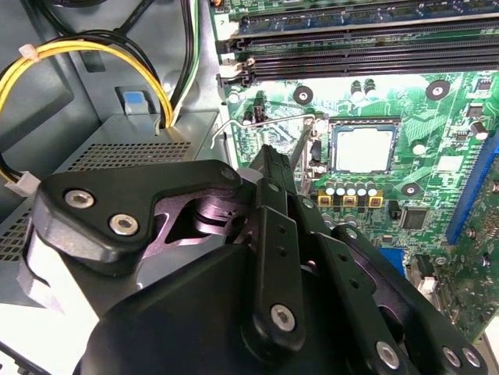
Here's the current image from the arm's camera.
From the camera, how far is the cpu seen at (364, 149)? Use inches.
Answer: about 7.8 inches
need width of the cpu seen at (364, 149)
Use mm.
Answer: about 39 millimeters
